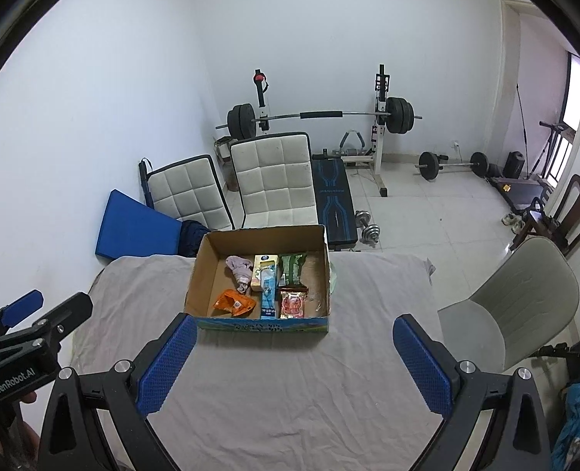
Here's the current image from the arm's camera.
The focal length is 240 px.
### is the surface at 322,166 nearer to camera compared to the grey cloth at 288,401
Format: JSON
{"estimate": false}

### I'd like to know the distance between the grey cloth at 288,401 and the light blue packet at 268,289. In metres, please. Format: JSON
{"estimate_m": 0.271}

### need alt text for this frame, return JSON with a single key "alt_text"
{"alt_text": "Open gripper facing a cloth-covered table with a cardboard box of colorful packets, with chairs and a barbell rack behind it"}

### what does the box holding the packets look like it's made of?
It looks like it's made of brown cardboard.

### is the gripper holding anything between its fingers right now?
No, the gripper fingers are open with nothing held between them.

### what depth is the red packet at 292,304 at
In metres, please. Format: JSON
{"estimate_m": 0.552}

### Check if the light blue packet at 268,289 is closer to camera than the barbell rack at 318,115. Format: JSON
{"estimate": true}

